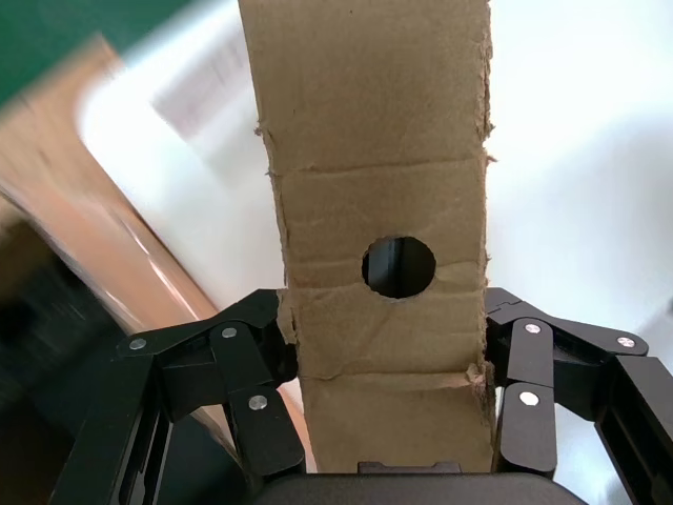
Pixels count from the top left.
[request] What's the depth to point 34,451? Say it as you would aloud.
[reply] four hundred eighty-eight millimetres
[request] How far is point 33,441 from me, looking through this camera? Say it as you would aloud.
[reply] four hundred ninety-five millimetres
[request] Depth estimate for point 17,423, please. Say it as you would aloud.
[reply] four hundred ninety-three millimetres
